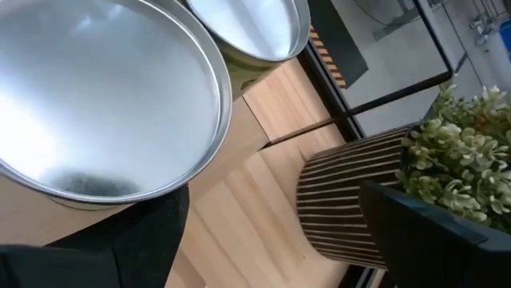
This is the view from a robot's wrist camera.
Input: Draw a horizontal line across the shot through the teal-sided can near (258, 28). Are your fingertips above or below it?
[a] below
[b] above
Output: [a]
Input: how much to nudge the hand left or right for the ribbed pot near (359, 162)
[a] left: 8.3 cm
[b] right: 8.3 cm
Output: [b]
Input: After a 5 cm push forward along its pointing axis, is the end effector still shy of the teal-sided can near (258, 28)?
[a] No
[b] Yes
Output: [a]
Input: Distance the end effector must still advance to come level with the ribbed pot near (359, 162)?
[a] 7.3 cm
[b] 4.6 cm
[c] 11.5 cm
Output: [c]
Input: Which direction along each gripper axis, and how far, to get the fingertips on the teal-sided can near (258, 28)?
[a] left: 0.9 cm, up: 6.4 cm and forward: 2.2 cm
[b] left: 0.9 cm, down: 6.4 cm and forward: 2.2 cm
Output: [a]
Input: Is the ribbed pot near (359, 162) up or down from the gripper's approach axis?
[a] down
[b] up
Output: [a]
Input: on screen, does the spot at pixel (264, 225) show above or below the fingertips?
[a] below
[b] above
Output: [a]
